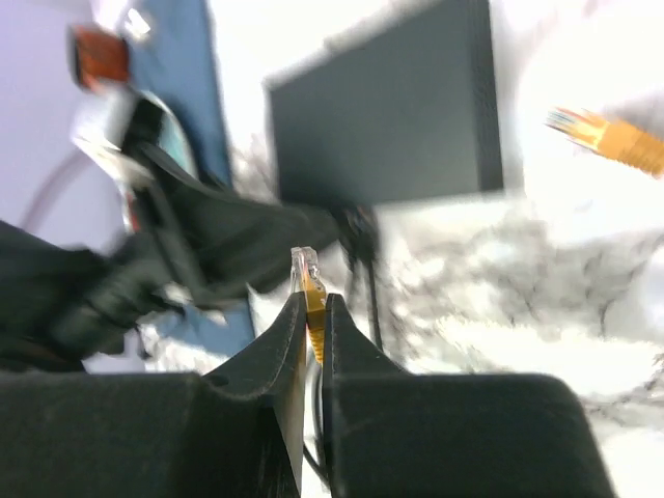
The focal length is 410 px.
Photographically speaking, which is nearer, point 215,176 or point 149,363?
point 215,176

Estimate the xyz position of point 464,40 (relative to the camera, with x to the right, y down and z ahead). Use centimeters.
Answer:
(6.2, -10.0, 19.2)

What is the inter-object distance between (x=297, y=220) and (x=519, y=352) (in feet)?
0.469

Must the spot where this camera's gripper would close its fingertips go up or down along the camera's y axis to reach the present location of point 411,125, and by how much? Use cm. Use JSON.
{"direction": "up", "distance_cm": 8.8}

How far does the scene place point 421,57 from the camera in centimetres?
21.0

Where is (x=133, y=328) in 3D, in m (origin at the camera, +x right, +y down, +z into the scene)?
(-0.136, 0.052, 0.272)

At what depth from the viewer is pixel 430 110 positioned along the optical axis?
21.0 cm

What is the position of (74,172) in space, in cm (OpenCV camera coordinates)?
(-41.7, -12.6, 64.5)

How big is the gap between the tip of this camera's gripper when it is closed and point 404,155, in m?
0.114

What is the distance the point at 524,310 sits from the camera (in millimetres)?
212

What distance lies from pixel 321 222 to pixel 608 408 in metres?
0.172

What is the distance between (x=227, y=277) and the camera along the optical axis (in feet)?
0.794

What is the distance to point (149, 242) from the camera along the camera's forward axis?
0.815 feet

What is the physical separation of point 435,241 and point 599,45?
12.3 cm

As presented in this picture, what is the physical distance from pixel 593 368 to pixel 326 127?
0.203 meters

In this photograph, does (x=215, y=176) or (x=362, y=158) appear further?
(x=215, y=176)

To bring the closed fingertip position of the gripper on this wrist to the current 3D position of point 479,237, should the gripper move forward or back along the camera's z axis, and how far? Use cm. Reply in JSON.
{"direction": "forward", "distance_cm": 7.6}

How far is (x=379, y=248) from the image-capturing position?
279 millimetres

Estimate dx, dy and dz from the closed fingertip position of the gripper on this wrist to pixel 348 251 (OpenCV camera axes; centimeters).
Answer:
(1.5, -1.9, 12.8)

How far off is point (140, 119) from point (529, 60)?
0.791 feet

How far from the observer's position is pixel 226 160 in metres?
0.399

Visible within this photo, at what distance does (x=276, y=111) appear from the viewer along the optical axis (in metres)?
0.303

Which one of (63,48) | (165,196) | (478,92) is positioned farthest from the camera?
(63,48)

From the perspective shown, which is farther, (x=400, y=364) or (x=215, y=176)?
(x=215, y=176)

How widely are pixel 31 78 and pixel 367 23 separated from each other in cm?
60.3

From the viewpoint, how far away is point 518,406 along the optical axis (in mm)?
32

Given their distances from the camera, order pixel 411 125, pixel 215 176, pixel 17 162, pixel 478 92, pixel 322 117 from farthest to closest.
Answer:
pixel 17 162 → pixel 215 176 → pixel 322 117 → pixel 411 125 → pixel 478 92
